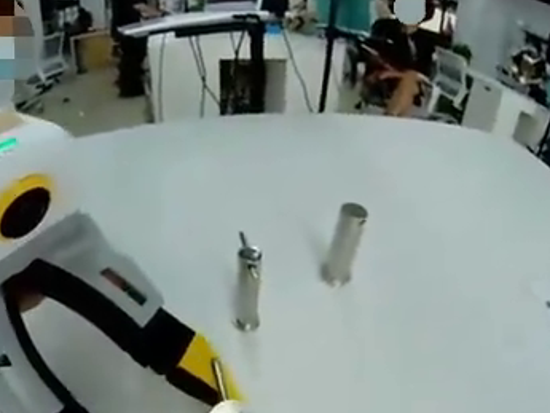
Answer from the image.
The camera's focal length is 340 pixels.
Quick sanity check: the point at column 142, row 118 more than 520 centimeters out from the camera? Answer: no
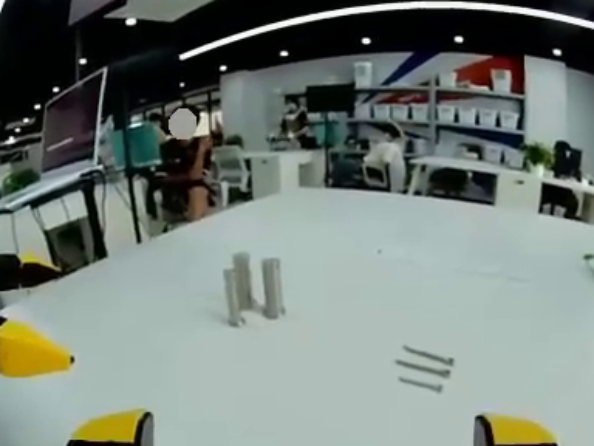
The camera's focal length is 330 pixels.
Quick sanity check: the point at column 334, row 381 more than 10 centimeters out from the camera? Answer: yes
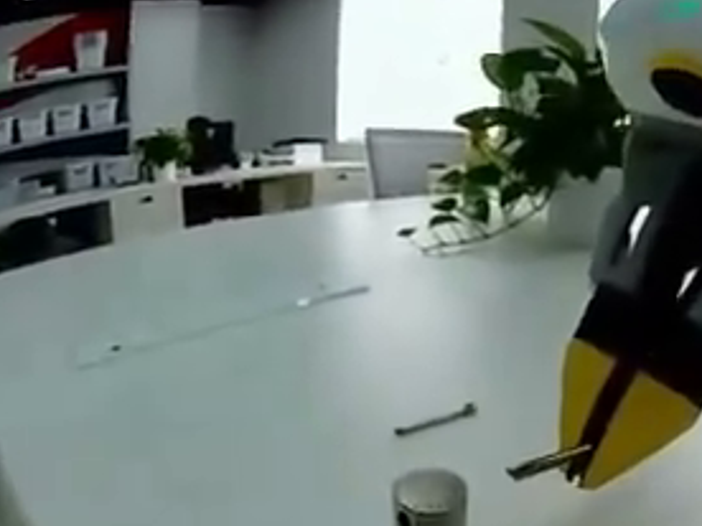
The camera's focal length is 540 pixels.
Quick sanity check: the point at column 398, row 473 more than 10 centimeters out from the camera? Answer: yes
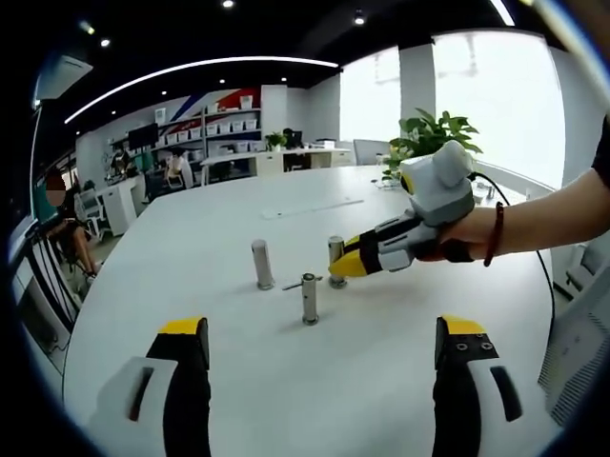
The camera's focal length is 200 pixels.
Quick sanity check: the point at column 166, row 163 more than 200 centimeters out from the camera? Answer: yes
